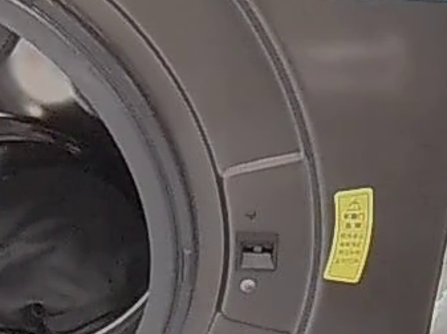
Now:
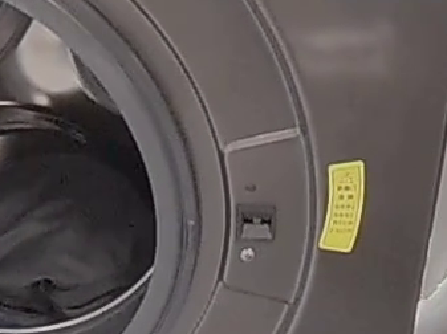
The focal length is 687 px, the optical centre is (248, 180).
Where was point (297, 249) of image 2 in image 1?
[300, 279]
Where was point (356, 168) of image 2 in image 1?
[364, 195]
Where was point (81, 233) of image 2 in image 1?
[74, 254]
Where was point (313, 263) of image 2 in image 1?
[317, 293]
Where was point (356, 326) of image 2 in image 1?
out of view
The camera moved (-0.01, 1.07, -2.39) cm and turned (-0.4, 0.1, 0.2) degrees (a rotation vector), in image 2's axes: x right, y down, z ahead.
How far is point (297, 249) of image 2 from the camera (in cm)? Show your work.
In image 1: (300, 279)
Lens distortion: small
Corrected for the turn = (300, 279) rotated by (0.4, -0.1, -0.2) degrees = (299, 274)
Parallax in y = 274 - 249 = 25 px
Pixels from centre = 274 - 180 = 94 px
Depth = (focal length * move down - pixels from centre * move ahead) / parallax = (687 * 1.07 - 94 * (-2.39)) / 25 = (735.09 - (-224.66)) / 25 = 959.75 / 25 = 38.4 cm
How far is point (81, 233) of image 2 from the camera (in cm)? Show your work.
In image 1: (74, 254)
Lens distortion: small
Corrected for the turn = (74, 254) rotated by (0.4, -0.1, -0.2) degrees = (73, 250)
Parallax in y = 250 - 233 = 17 px
Pixels from centre = 250 - 180 = 70 px
Depth = (focal length * move down - pixels from centre * move ahead) / parallax = (687 * 1.07 - 70 * (-2.39)) / 17 = (735.09 - (-167.3)) / 17 = 902.39 / 17 = 53.1 cm
